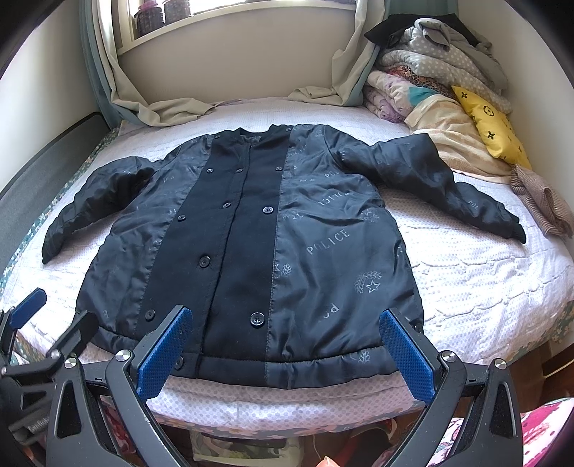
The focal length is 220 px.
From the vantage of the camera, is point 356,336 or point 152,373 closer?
point 152,373

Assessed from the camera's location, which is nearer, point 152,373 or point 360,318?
point 152,373

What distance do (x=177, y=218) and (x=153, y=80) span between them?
1052 mm

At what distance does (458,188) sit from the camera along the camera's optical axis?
12.21 inches

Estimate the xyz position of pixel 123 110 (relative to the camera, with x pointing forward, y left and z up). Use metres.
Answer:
(0.716, 0.788, 0.663)

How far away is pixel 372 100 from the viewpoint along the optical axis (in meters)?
0.704

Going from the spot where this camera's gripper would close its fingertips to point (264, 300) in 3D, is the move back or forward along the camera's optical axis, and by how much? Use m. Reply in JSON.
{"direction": "forward", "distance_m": 0.085}

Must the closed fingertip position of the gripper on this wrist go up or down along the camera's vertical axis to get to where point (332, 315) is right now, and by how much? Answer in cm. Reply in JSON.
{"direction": "down", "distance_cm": 2.7}

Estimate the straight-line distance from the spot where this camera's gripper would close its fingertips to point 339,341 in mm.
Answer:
80

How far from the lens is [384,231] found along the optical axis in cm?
23.9

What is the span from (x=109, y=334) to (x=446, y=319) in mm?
418

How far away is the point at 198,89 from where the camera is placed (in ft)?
2.800

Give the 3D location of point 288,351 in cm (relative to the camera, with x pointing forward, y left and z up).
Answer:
(17.9, -0.3, -9.1)

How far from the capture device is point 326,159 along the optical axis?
39.5 cm

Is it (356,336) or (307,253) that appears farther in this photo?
(307,253)

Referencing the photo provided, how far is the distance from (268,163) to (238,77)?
78.5 centimetres

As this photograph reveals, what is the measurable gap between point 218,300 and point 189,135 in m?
0.668

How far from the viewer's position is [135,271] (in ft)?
0.861

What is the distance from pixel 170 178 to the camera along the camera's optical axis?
0.420 meters

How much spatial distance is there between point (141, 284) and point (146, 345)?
0.724 feet

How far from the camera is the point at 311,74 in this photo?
2.741 feet

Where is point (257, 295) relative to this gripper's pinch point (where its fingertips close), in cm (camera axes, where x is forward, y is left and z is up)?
(8.9, 2.9, -1.3)

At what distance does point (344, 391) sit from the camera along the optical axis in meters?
0.178

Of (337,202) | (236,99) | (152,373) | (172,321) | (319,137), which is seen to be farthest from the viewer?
(236,99)

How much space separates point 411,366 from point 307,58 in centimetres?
117.0

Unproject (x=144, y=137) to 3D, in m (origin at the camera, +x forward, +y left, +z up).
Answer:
(0.737, 0.604, 0.470)

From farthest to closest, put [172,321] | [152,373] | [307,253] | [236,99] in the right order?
[236,99], [307,253], [172,321], [152,373]
